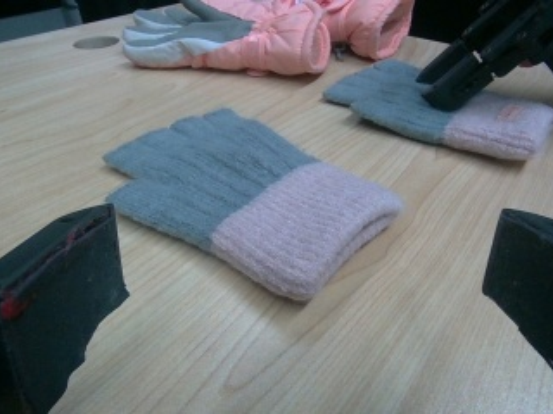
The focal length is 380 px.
**I'm wondering how far the spot at x=56, y=395 is from the spot at x=470, y=202. Give it in cm. A rough figure will do.**
20 centimeters

**What depth would a depth sensor at the camera report for the spot at x=56, y=395 (cm)? A rough figure will do.**
7 centimeters

**Can you tell if the spot at x=470, y=202 is more than 10 centimeters away from the camera? Write 1 for yes and 0 for no.**
1

**Depth to the spot at x=78, y=314, please. Give it in cm. A rough figure will do.**
7 centimeters

